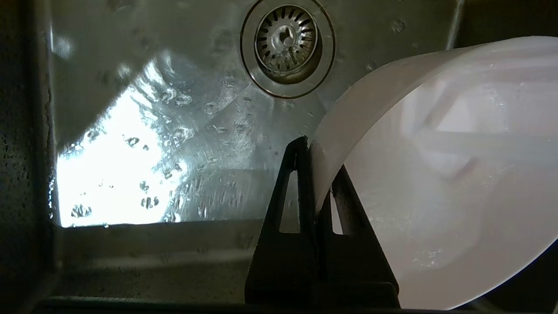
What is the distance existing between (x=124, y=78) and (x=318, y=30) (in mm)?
223

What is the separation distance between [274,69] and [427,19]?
0.725 feet

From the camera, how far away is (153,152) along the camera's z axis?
0.31m

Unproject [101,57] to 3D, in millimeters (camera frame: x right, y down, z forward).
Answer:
(-173, -98, 273)

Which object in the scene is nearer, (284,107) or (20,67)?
(20,67)

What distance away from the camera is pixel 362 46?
360mm

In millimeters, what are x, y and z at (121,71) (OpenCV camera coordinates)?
(-158, -87, 281)

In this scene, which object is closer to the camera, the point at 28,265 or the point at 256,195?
the point at 28,265

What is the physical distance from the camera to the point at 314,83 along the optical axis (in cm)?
35.3

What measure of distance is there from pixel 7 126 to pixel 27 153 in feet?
0.12

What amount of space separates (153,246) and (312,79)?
0.914ft

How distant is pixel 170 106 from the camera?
0.31 meters

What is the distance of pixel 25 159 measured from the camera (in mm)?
248

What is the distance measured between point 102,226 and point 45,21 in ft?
0.68

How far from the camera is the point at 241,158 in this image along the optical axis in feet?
1.14

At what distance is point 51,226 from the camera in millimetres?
290

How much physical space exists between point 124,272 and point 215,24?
11.52 inches

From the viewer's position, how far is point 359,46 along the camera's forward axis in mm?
359

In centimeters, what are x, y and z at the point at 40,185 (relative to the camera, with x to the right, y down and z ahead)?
(-23.2, 2.6, 27.2)

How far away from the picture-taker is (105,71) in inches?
10.89
